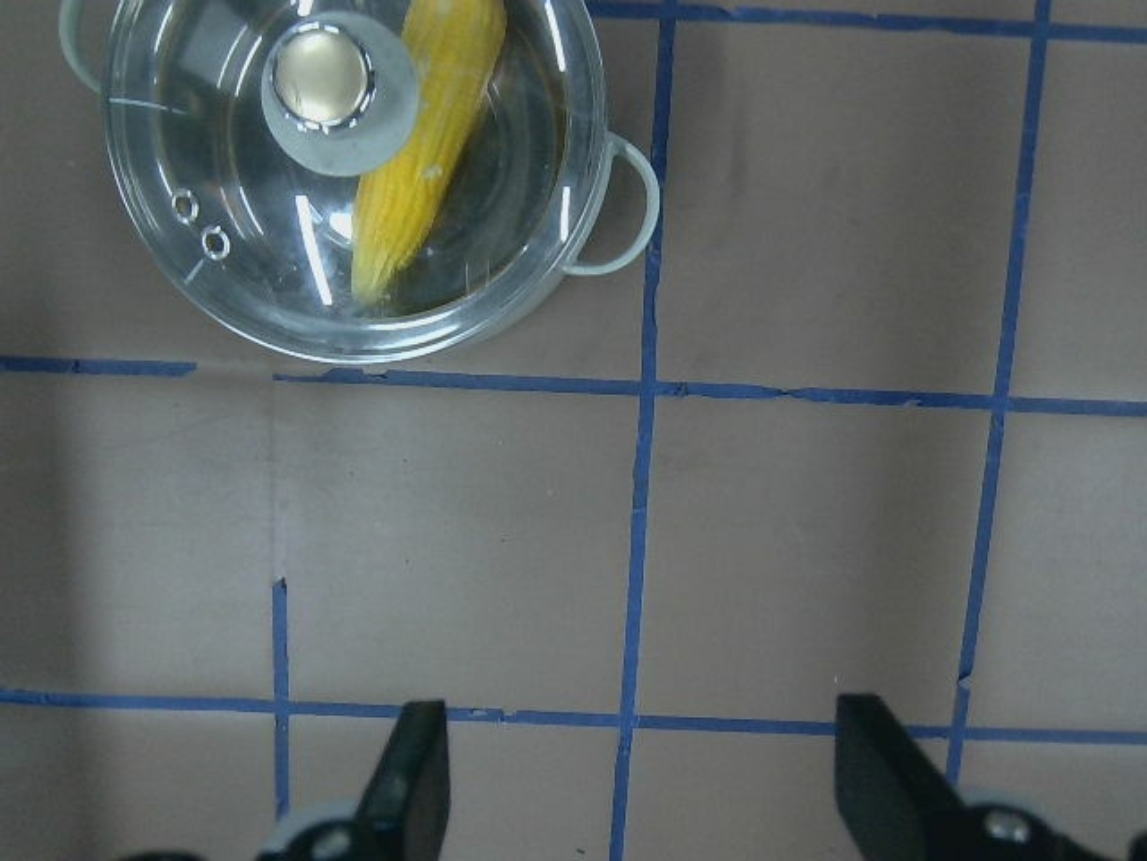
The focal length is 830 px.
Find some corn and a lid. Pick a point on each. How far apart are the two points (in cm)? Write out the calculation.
Corn: at (452, 36), depth ≈ 43.1 cm
Lid: at (380, 156), depth ≈ 36.6 cm
Difference in the image plane ≈ 8.6 cm
Depth difference = 43.1 - 36.6 = 6.5 cm
Distance = sqrt(difference in the image plane^2 + depth difference^2) = sqrt(8.6^2 + 6.5^2) = 10.8 cm
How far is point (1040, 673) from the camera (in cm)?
58.3
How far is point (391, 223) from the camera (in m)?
0.45
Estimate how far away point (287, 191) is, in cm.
47.9
